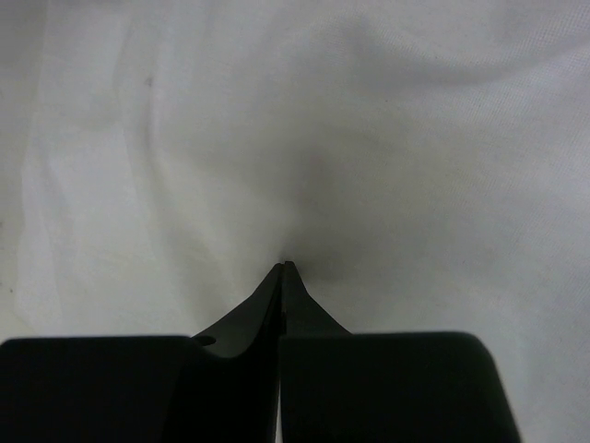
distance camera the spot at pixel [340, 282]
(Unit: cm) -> 14.3
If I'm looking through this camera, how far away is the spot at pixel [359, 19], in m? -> 0.121
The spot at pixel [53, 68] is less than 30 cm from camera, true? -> yes
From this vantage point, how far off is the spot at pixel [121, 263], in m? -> 0.188
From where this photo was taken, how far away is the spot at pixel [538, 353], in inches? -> 4.8
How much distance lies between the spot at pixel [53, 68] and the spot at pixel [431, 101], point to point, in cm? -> 18.0
